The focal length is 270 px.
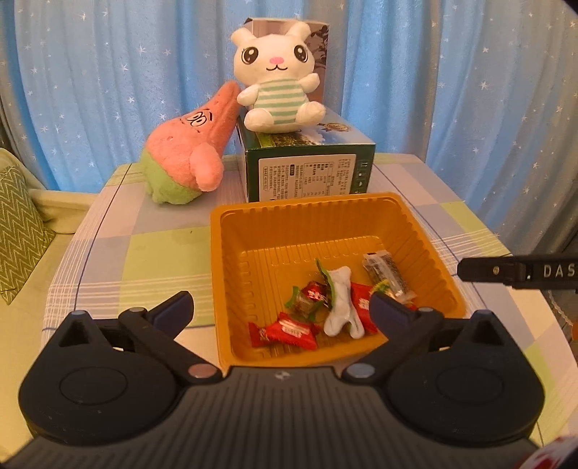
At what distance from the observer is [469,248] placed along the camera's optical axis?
410mm

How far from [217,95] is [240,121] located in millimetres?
72

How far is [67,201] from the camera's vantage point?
30.23 inches

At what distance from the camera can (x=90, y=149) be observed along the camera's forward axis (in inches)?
32.34

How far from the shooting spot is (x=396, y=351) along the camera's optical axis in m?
0.066

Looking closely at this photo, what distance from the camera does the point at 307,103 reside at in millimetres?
357

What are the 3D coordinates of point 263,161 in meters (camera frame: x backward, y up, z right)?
(-0.376, 0.095, -0.026)

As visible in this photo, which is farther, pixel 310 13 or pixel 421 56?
pixel 421 56

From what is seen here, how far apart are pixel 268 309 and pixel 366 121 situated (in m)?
0.642

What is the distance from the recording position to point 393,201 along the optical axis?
0.380 metres

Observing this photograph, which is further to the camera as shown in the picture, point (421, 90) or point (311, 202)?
point (421, 90)

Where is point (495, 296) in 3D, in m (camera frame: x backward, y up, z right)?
(-0.330, -0.112, 0.350)

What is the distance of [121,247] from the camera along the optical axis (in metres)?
0.380

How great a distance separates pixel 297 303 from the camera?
306 millimetres

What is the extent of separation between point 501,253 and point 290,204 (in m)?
0.429

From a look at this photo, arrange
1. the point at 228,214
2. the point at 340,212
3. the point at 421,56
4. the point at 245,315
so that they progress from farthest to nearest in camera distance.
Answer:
the point at 421,56
the point at 340,212
the point at 228,214
the point at 245,315

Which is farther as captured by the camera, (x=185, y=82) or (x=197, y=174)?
(x=185, y=82)

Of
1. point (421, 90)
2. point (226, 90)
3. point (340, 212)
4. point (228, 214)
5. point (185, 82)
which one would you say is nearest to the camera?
point (228, 214)

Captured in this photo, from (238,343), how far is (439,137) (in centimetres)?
81.1

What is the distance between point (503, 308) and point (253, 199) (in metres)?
0.448

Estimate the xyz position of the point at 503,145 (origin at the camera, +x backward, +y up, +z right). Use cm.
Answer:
(-65.2, 27.8, 75.1)

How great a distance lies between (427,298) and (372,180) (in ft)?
1.051

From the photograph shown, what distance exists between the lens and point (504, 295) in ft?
1.079
